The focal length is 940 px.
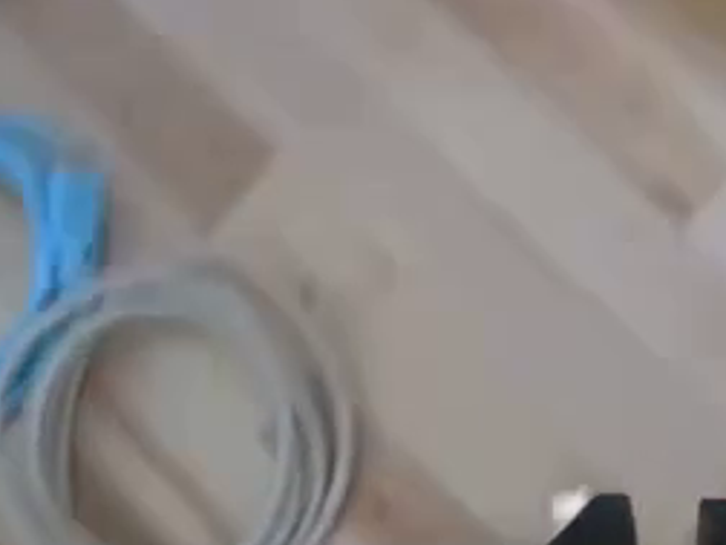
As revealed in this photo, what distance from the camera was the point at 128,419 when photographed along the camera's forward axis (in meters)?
0.423

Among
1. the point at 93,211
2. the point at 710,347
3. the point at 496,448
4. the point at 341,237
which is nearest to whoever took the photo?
the point at 710,347

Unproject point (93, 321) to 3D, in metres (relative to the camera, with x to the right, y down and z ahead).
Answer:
(-0.108, 0.022, 0.422)

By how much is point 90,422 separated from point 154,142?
0.403ft

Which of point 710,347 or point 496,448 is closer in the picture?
point 710,347

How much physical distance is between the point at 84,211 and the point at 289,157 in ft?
0.292

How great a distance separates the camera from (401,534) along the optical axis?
369 mm

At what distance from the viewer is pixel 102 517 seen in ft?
1.382

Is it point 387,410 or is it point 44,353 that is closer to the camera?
point 387,410

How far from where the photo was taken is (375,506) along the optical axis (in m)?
0.375

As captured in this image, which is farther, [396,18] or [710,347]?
[396,18]

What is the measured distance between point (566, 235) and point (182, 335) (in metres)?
0.168

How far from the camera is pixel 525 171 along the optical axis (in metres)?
0.372

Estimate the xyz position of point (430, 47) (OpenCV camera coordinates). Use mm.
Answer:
(29, -91, 396)

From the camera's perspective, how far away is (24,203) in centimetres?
45.9

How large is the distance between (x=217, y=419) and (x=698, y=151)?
0.735 ft

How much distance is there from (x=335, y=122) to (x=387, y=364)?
0.103m

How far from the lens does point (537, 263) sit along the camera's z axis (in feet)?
1.196

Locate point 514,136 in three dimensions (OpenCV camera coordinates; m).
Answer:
(0.061, -0.054, 0.376)

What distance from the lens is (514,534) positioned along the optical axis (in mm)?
351

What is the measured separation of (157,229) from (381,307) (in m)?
0.108

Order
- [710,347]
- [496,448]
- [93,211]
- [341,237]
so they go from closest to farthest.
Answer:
[710,347] < [496,448] < [341,237] < [93,211]

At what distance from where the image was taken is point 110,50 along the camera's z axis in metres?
0.454
